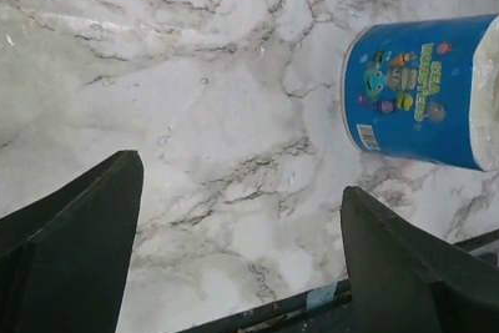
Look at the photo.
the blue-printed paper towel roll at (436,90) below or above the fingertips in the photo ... above
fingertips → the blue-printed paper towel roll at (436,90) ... 8.7 inches
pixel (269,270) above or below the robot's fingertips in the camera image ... below
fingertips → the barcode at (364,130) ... 9.7 inches
